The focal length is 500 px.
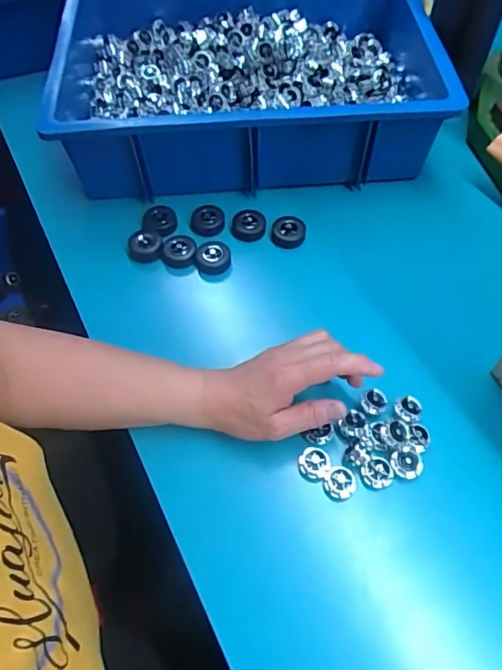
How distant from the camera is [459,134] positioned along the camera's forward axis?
66.4 cm

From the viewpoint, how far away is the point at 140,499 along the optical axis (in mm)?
633

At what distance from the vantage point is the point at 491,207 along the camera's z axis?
58.0 centimetres

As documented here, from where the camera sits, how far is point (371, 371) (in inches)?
15.56

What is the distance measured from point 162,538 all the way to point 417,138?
1.846 ft

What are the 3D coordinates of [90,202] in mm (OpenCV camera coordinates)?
(-215, -177, 665)

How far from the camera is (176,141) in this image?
1.844 ft

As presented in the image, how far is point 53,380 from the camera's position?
1.401 ft

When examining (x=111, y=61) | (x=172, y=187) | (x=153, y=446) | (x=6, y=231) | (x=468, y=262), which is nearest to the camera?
(x=153, y=446)

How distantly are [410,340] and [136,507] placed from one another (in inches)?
15.52

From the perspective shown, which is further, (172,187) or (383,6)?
(383,6)

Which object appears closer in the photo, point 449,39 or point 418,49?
point 449,39

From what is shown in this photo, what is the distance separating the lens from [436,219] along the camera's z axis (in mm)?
595

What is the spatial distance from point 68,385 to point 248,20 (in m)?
0.62

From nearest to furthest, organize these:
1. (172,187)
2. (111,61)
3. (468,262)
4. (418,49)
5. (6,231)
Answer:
1. (468,262)
2. (172,187)
3. (418,49)
4. (111,61)
5. (6,231)

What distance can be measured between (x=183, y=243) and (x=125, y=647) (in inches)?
18.24

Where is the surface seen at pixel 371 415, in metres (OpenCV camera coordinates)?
(0.107, 0.072, 0.443)

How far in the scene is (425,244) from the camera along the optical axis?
1.939 feet

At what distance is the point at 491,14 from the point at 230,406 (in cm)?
55.6

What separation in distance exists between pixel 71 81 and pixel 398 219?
541 mm

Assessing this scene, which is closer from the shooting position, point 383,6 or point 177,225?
point 177,225

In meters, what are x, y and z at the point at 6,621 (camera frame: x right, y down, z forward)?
(-0.131, 0.154, 0.269)

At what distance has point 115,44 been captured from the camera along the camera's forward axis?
31.07 inches
